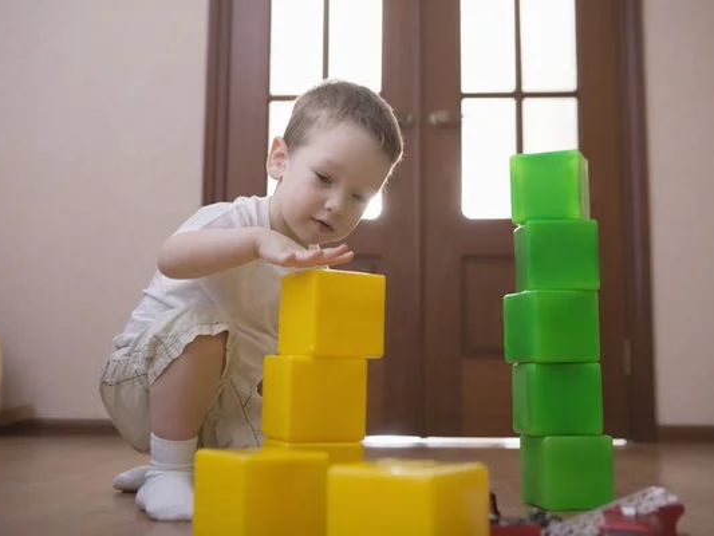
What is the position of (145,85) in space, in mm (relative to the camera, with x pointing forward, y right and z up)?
(2829, -762, 658)

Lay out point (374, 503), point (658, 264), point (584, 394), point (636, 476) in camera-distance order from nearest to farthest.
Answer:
point (374, 503)
point (584, 394)
point (636, 476)
point (658, 264)

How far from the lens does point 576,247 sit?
4.12ft

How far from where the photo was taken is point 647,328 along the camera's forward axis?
2668 mm

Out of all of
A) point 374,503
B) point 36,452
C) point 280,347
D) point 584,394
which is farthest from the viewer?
point 36,452

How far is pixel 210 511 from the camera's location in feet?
2.75

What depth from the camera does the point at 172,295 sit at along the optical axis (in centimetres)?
130

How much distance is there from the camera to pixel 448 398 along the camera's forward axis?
265 centimetres

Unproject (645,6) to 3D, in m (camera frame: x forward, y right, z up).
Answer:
(2.81, 1.02, 0.93)

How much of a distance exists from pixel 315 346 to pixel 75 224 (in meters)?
2.12

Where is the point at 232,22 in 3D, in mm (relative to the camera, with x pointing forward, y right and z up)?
(2846, -450, 888)

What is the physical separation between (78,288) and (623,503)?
88.7 inches

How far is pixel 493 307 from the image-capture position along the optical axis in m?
2.68

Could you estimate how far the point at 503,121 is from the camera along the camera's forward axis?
2.82m

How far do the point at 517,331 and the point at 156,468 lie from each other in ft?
1.98

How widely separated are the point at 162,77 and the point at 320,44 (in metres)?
0.58

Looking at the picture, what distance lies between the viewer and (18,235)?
110 inches

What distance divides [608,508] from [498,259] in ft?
6.18

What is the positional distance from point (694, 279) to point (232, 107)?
1709mm

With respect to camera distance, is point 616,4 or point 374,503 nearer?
point 374,503

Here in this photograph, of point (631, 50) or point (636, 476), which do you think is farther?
point (631, 50)

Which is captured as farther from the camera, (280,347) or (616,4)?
(616,4)

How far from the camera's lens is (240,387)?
1306 mm
